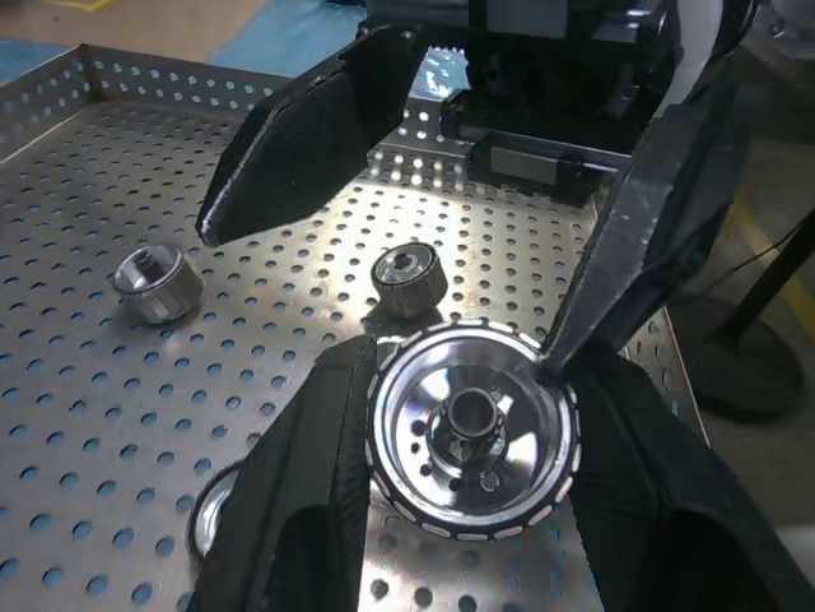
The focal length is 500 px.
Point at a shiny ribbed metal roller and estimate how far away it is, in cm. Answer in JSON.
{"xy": [409, 277], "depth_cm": 24.3}
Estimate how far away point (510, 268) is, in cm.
28.8
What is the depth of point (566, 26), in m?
0.103
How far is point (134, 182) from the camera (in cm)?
31.4
